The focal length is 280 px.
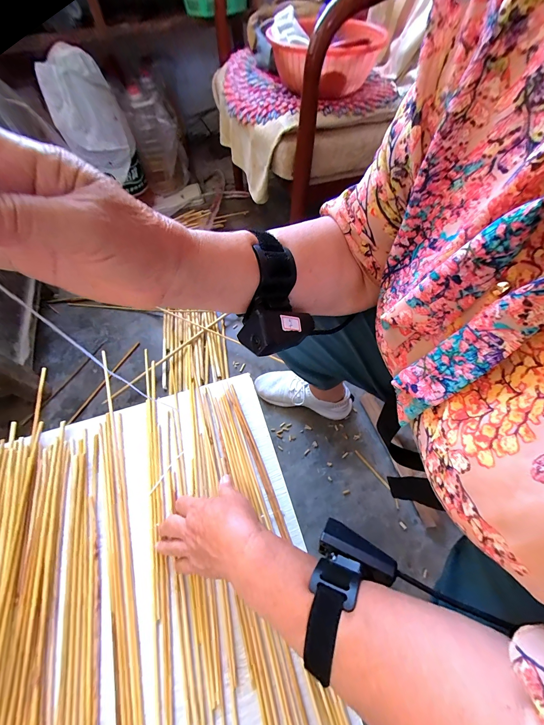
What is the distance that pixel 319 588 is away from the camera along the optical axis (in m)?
0.217

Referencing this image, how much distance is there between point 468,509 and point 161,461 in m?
0.371

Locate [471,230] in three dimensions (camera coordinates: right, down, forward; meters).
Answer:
(0.120, -0.079, 0.167)

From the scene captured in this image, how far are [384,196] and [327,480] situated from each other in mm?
623

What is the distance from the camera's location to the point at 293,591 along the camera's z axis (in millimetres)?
218

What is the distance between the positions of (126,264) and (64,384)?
865 mm

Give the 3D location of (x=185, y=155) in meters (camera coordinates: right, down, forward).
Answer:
(-0.411, -0.986, 1.323)

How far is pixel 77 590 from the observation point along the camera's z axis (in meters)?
0.333

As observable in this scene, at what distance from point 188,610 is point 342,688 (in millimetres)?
219

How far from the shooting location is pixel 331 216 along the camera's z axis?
27.7cm

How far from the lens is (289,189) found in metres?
1.155

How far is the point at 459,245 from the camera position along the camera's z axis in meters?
0.174

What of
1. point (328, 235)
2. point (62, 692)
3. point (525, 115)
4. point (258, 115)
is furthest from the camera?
point (258, 115)

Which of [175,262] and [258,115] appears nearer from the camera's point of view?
[175,262]

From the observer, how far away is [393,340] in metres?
0.238

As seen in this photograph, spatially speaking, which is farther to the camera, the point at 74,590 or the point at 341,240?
the point at 74,590

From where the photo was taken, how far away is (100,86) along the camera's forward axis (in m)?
0.853

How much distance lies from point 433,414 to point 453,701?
0.159 m

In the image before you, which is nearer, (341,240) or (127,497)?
(341,240)

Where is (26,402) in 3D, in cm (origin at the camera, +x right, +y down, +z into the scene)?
(-66.8, 10.9, 75.5)

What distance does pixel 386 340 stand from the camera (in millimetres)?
242

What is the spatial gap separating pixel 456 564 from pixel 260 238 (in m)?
0.406

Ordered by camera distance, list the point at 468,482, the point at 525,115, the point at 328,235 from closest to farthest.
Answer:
1. the point at 525,115
2. the point at 468,482
3. the point at 328,235
